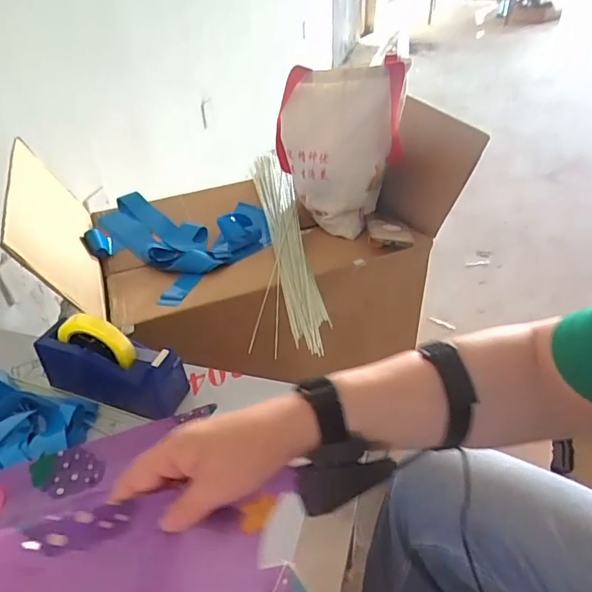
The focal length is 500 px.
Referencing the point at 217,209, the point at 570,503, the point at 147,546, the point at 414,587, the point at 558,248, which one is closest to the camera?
the point at 147,546

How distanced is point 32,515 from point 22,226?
1.306ft

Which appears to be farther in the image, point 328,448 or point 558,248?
point 558,248

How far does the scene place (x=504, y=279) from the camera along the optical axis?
1.628 meters

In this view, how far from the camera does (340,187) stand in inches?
39.50

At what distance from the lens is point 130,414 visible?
2.293 ft

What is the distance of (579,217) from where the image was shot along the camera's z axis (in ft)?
5.966

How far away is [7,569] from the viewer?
12.88 inches

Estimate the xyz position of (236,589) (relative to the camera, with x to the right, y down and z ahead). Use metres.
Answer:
(-0.042, 0.208, 0.352)

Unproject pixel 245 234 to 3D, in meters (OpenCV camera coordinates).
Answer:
(-0.100, -0.121, 0.984)

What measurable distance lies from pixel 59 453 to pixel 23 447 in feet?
0.191

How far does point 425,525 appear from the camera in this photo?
0.580m

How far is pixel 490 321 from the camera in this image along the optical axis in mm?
1529

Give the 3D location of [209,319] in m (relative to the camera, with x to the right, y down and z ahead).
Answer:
(-0.143, 0.038, 0.823)

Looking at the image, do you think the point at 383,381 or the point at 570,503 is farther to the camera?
the point at 570,503

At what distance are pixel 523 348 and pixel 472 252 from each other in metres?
1.334

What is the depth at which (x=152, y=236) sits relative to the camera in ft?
3.238

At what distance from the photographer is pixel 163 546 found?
35.4cm

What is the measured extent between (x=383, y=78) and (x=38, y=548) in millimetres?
841

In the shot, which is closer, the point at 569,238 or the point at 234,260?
the point at 234,260

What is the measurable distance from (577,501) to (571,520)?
0.027 metres

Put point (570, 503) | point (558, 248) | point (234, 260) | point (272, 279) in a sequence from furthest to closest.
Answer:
1. point (558, 248)
2. point (234, 260)
3. point (272, 279)
4. point (570, 503)

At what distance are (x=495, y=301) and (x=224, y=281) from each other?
104.0 centimetres
